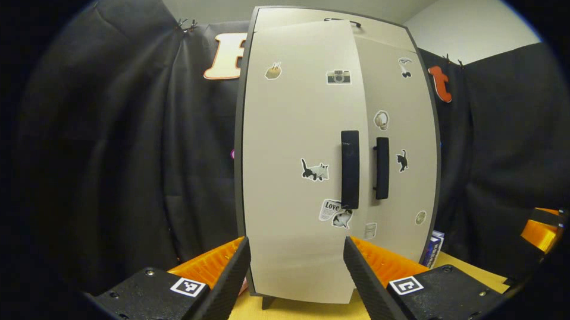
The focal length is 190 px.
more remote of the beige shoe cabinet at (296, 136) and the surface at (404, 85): The surface at (404, 85)
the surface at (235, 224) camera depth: 756 mm
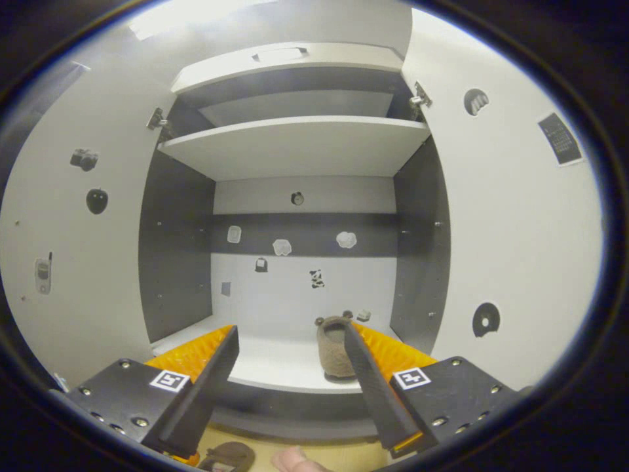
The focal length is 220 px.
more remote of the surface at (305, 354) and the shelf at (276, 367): The surface at (305, 354)
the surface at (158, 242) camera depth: 321 mm
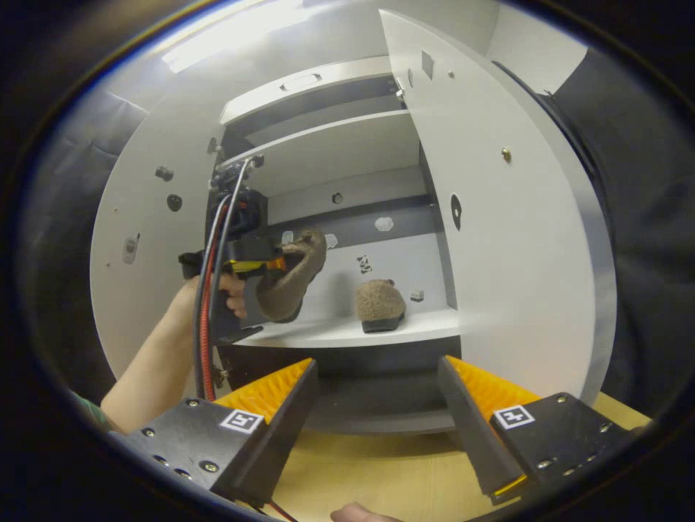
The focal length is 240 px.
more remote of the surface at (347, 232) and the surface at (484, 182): The surface at (347, 232)
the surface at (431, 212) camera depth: 569 mm
